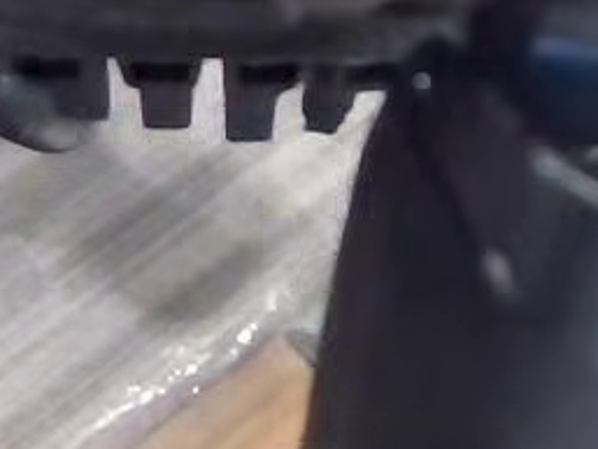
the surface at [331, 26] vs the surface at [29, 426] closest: the surface at [331, 26]
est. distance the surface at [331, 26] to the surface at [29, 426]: 70.9 centimeters
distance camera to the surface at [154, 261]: 67.7 centimeters
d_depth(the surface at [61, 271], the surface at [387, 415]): 57.7 centimeters
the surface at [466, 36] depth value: 5.8 centimeters
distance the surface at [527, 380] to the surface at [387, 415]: 1.6 centimeters
